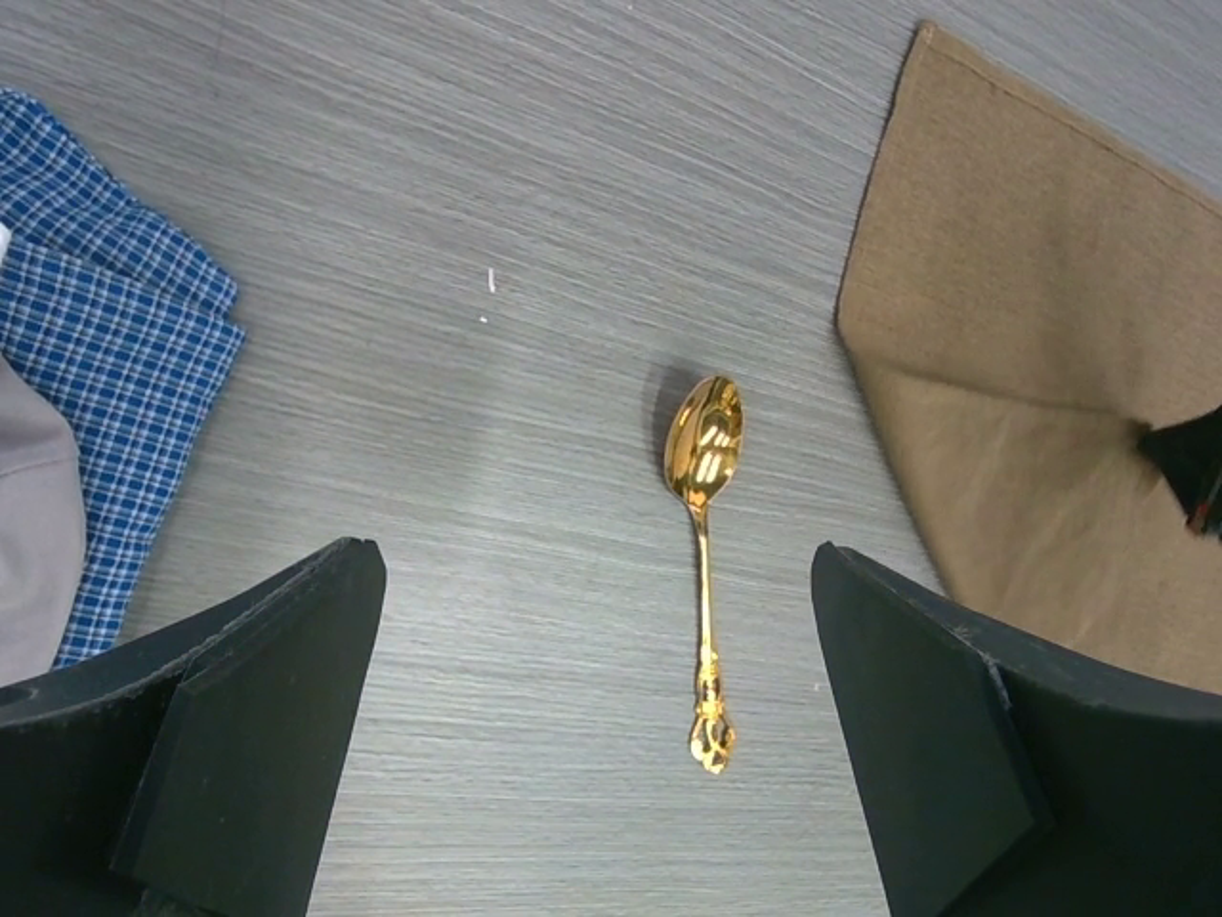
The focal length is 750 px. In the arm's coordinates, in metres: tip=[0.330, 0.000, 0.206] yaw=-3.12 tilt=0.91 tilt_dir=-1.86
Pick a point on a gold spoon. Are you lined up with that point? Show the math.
Gold spoon: pixel (707, 430)
Where the gripper would land if lowered vertically: (434, 493)
Offset right in the picture ≈ 0.119 m
Offset up in the picture ≈ 0.028 m
Picture right, in the arm's axes = (cos(yaw), sin(yaw)) = (cos(-3.12), sin(-3.12)) = (-1.000, -0.022)
Picture up, in the arm's axes = (-sin(yaw), cos(yaw)) = (0.022, -1.000)
Move = offset right × picture right + offset up × picture up = 0.119 × (-1.000, -0.022) + 0.028 × (0.022, -1.000) = (-0.118, -0.031) m
New position = tip + move = (0.330, 0.000) + (-0.118, -0.031) = (0.212, -0.031) m
Distance to move = √((-0.118)² + (-0.031)²) = 0.122 m
Lined up (within 0.02 m)? 0.122 ≥ 0.02, so no
